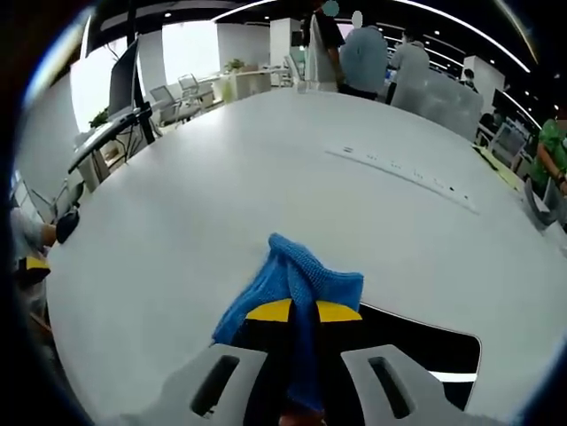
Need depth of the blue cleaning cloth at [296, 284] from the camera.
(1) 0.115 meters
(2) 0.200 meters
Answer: 1
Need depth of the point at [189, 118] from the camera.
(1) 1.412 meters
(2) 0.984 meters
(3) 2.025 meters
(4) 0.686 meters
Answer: 3
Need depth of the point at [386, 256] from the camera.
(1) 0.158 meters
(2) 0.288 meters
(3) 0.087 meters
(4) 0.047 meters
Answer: 1
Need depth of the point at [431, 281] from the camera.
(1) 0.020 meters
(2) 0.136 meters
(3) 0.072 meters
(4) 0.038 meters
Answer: 2
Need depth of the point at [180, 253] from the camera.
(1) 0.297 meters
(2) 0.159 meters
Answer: 2
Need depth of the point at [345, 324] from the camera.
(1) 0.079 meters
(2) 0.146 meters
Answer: 1
